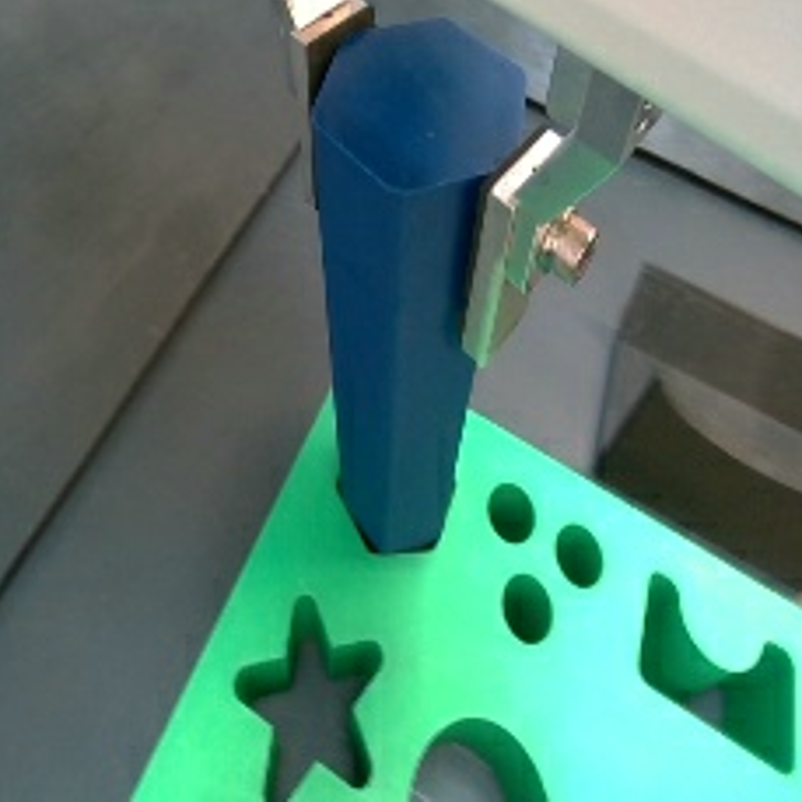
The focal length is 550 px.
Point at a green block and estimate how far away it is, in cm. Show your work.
Location: (558, 632)
Edges: (229, 604), (789, 604)
Span in the image = 789 - 229 = 560 px
Physical span ~ 24.1 cm
Distance = focal length * physical span / span in the image = 550 * 24.1 / 560 = 23.7 cm
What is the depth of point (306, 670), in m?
0.251
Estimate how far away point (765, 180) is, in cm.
43.6
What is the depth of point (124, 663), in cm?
25.1
